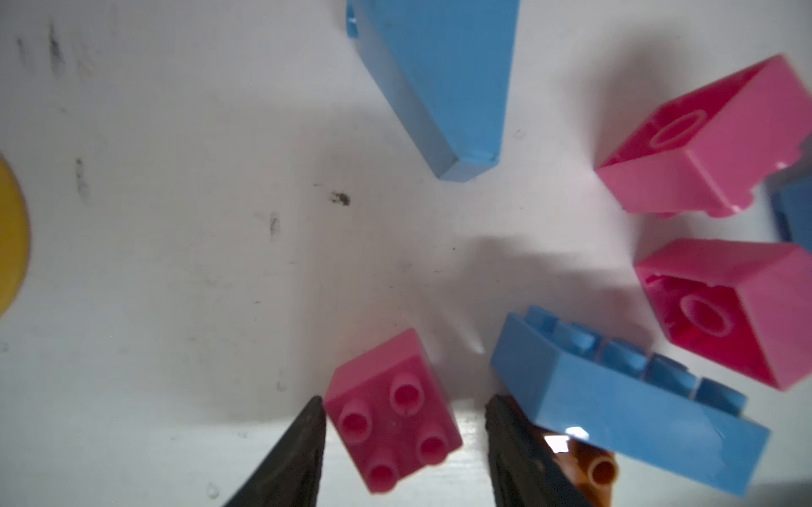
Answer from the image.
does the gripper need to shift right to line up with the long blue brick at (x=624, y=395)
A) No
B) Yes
B
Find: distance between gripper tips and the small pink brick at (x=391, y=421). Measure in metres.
0.013 metres.
